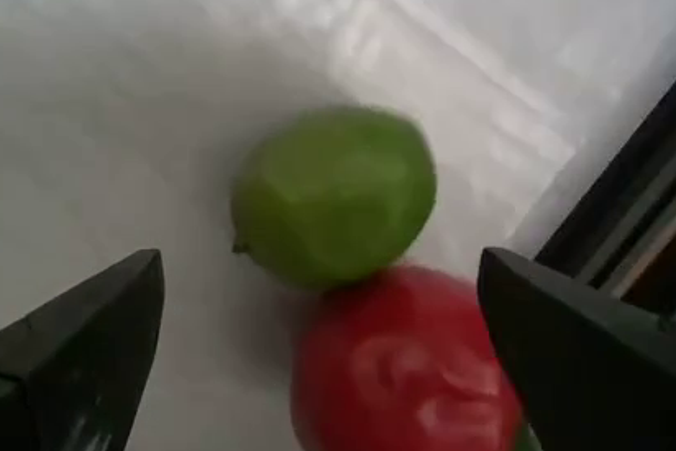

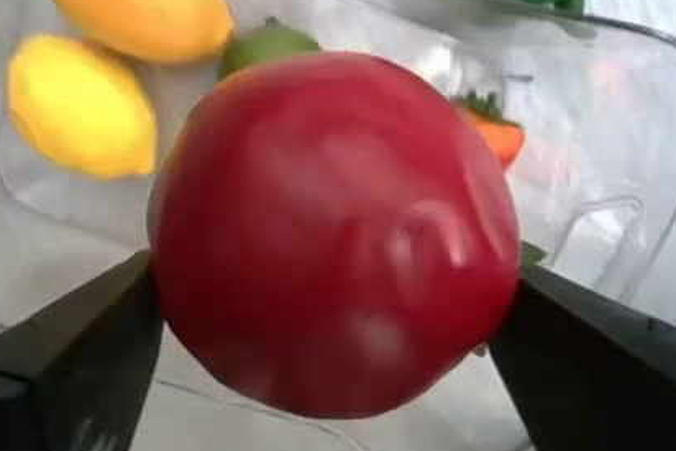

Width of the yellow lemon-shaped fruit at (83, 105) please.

6.1 cm

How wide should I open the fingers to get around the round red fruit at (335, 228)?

6.1 cm

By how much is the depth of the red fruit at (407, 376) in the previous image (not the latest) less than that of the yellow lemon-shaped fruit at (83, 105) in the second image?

8.3 cm

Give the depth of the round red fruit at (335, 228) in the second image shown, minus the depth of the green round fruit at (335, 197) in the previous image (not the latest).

-5.4 cm

